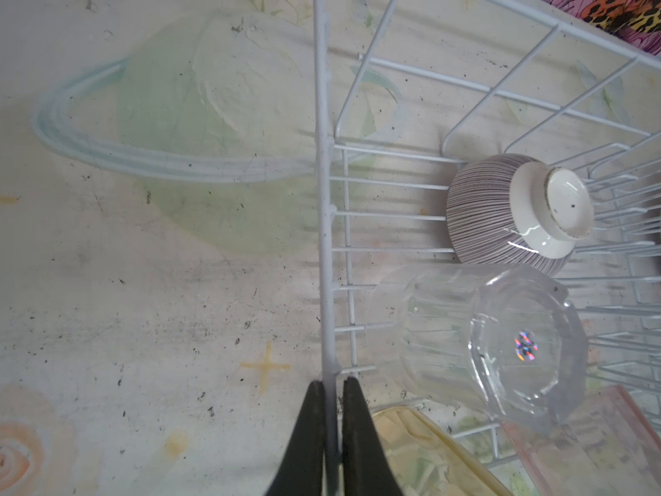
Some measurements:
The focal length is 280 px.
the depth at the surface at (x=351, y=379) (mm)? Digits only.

94

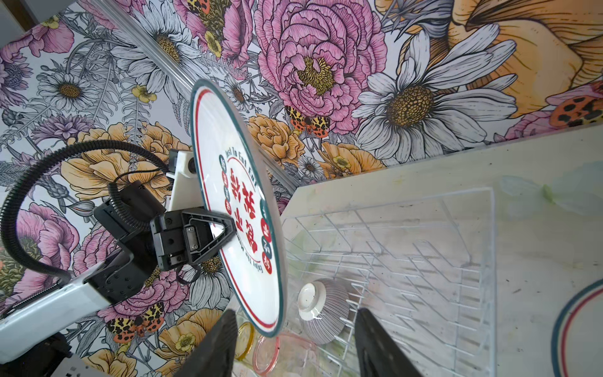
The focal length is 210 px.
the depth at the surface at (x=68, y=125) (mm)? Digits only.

642

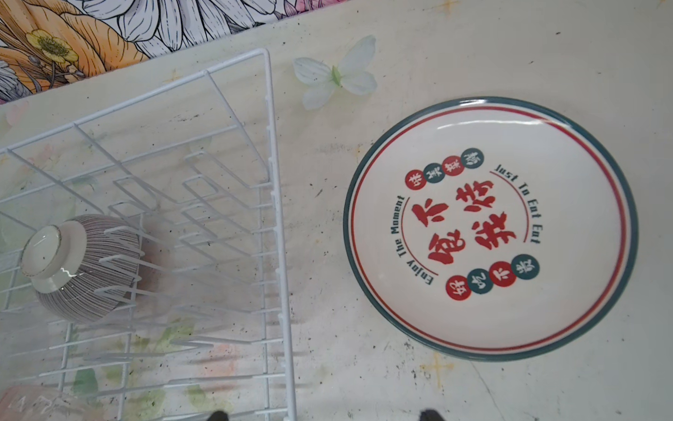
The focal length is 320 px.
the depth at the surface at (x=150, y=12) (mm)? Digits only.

478

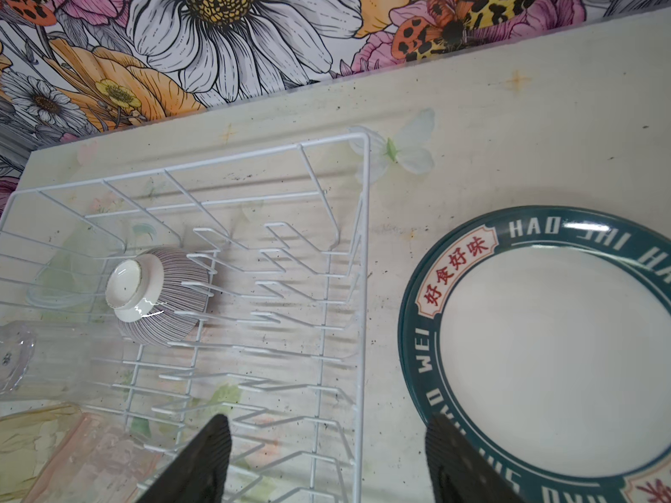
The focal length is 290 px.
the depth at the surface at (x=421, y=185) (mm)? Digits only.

317

